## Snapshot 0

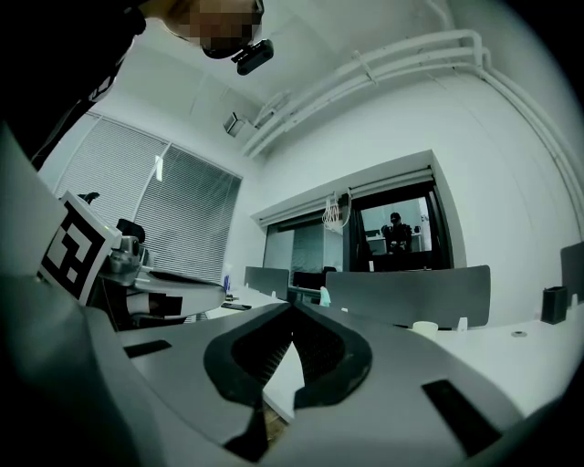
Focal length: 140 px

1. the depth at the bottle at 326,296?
roughly 0.35m
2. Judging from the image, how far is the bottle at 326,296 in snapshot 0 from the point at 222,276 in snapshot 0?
roughly 1.70m
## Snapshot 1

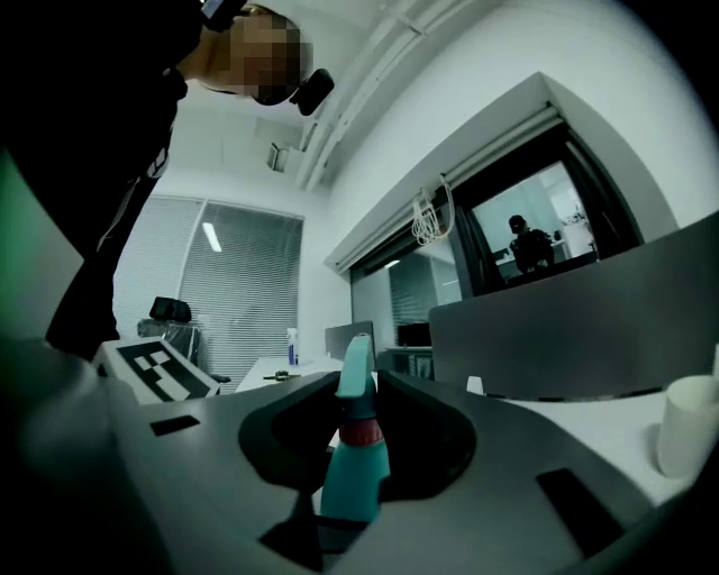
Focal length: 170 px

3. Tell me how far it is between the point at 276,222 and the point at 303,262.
roughly 0.56m
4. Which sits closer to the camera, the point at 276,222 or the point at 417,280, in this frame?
the point at 417,280
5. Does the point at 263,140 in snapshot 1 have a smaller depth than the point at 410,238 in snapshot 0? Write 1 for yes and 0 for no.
0
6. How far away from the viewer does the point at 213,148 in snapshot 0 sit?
roughly 1.69m
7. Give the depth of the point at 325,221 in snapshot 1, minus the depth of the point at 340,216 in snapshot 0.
0.79m
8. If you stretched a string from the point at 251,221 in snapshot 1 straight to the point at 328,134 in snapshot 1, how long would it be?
roughly 1.23m
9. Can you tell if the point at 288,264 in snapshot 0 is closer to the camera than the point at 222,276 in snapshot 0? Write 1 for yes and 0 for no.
0
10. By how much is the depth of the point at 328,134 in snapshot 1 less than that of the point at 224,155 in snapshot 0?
0.45m
